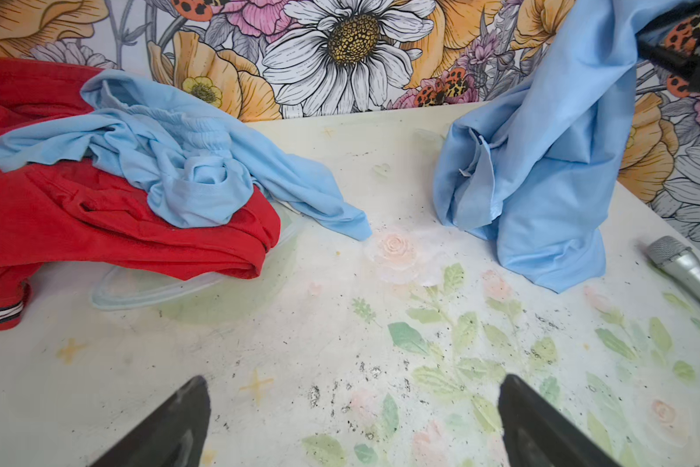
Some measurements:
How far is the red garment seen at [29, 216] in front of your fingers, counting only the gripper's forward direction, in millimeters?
155 millimeters

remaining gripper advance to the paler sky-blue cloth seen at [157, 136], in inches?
10.1 inches

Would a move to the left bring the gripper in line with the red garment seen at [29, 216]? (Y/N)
Y

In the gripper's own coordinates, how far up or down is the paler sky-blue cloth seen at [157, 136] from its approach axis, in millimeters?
up: 28 millimeters

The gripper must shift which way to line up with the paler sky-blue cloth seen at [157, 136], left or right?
left

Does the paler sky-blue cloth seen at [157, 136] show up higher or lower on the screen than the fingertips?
higher

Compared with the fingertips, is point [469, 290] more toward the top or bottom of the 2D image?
top

